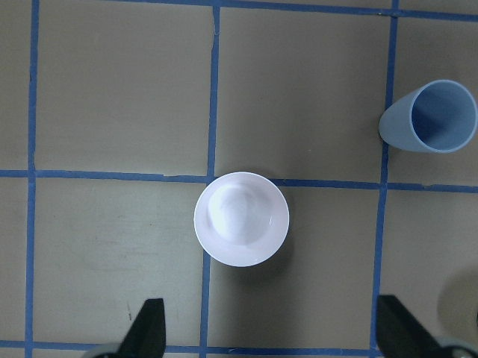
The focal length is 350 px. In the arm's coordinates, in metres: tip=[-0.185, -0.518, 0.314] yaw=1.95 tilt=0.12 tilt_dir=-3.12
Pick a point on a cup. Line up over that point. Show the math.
Cup: pixel (434, 119)
Where the gripper would land: (242, 222)
Offset right in the image ≈ 0.245 m
Offset up in the image ≈ 0.129 m
Image right, in the arm's axes = (cos(yaw), sin(yaw)) = (cos(1.95), sin(1.95)) = (-0.370, 0.929)
Image up, in the arm's axes = (-sin(yaw), cos(yaw)) = (-0.929, -0.370)
Move = offset right × image right + offset up × image up = 0.245 × (-0.370, 0.929) + 0.129 × (-0.929, -0.370) = (-0.210, 0.180) m
Goal = tip + move = (-0.185, -0.518) + (-0.210, 0.180) = (-0.395, -0.338) m
Length of the move = √((-0.210)² + 0.180²) = 0.277 m
Lined up before the move (within 0.02 m)? 0.277 ≥ 0.02, so no
